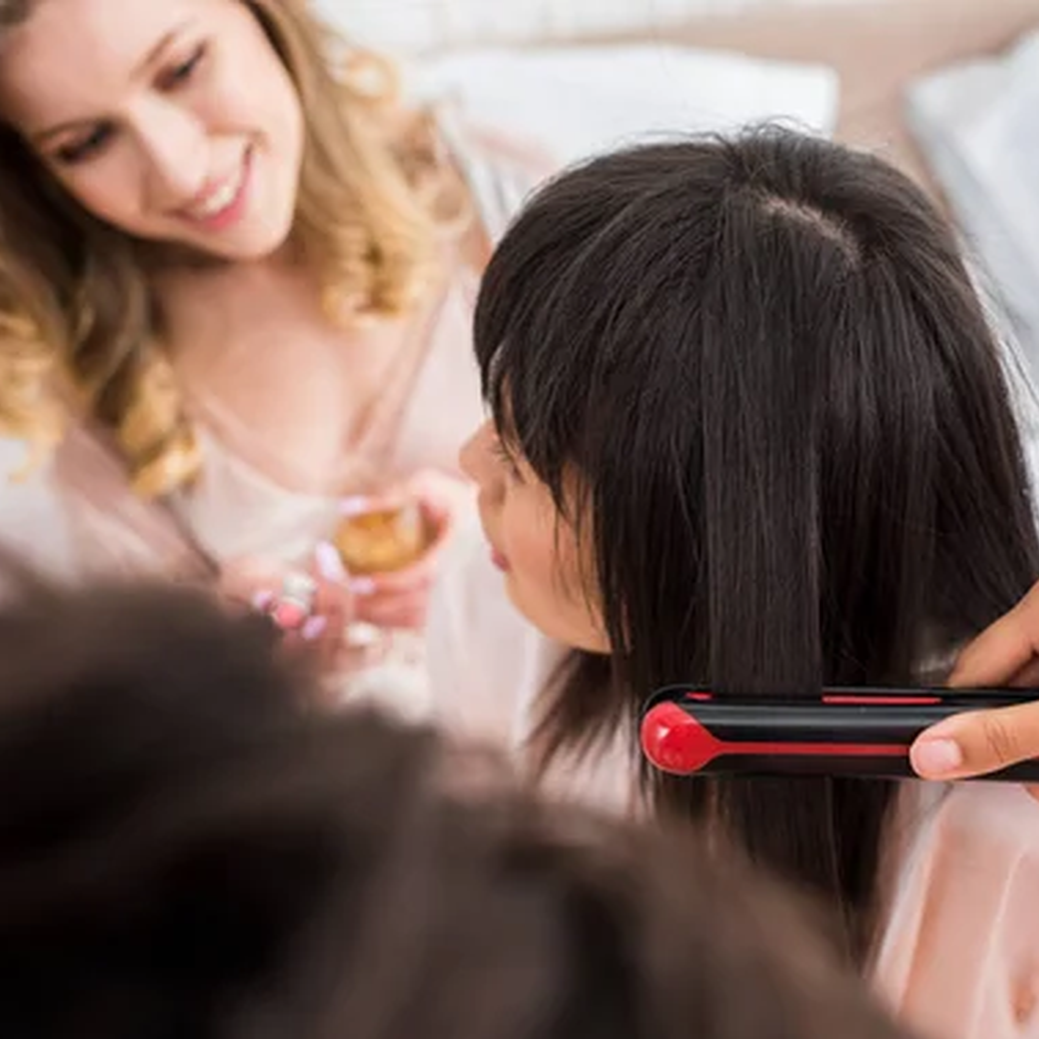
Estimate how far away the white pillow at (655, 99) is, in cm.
115.0
